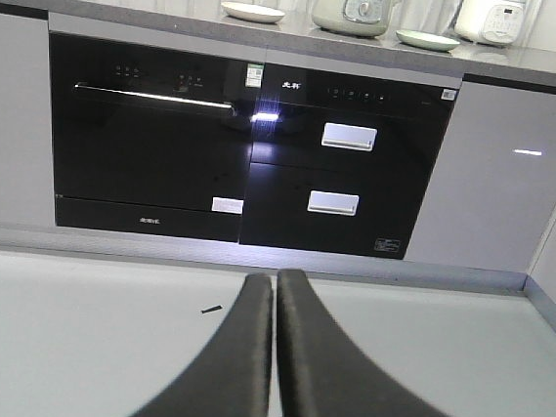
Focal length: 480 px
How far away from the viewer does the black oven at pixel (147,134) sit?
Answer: Estimated at 1.416 m.
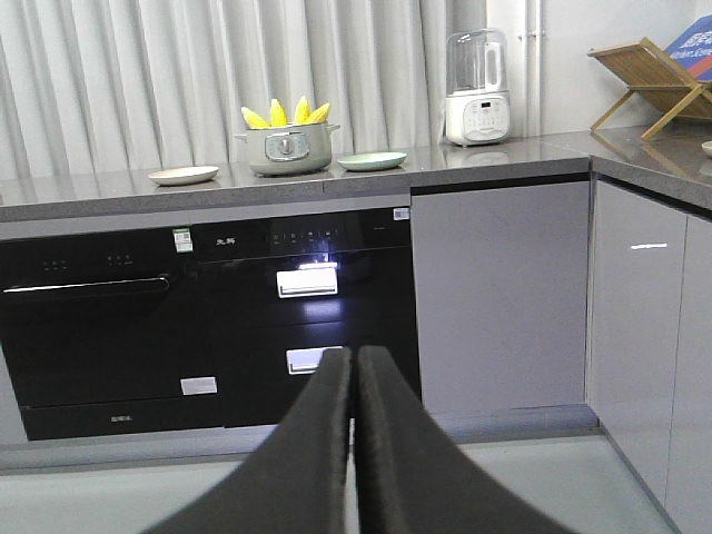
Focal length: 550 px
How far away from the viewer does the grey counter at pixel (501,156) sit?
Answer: Estimated at 1.555 m.
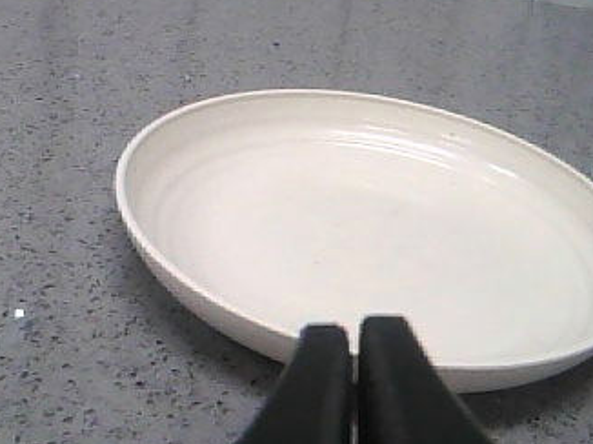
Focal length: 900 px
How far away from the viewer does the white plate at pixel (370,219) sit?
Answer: Estimated at 0.362 m.
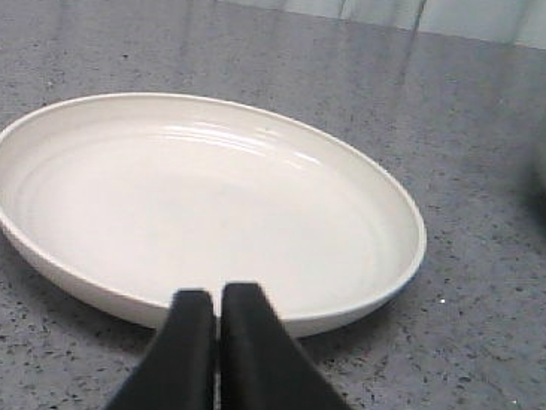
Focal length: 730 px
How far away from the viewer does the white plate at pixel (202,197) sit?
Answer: Estimated at 0.361 m.
